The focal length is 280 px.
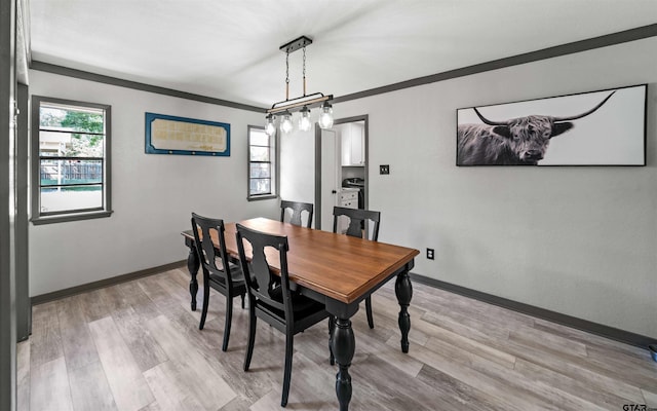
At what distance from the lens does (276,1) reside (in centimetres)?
185

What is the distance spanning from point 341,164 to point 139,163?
3064 millimetres

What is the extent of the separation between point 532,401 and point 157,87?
15.2 ft

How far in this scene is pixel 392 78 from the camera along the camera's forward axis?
3.30m

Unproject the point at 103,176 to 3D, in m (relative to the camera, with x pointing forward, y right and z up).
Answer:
(3.23, -2.57, 0.33)

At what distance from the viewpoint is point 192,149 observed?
392cm

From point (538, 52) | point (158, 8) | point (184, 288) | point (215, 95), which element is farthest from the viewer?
point (215, 95)

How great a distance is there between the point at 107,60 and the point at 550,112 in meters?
4.15

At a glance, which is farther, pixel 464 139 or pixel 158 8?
pixel 464 139

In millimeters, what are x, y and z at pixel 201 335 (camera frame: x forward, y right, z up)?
(2320, -1040, -1065)

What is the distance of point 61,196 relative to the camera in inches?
119

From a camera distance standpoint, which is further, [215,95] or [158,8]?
[215,95]

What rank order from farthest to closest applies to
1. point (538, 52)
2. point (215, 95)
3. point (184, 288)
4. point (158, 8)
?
point (215, 95), point (184, 288), point (538, 52), point (158, 8)

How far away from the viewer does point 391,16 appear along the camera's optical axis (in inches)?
79.4

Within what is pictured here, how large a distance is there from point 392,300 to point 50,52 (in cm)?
401

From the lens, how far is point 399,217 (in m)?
3.56

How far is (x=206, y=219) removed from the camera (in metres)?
2.10

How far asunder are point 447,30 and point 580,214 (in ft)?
6.26

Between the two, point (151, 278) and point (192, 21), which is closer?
point (192, 21)

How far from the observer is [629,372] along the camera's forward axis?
6.32ft

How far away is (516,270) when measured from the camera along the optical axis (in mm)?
2762

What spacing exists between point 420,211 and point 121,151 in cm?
358

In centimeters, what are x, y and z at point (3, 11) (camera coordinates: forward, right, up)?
(86, -99, 59)
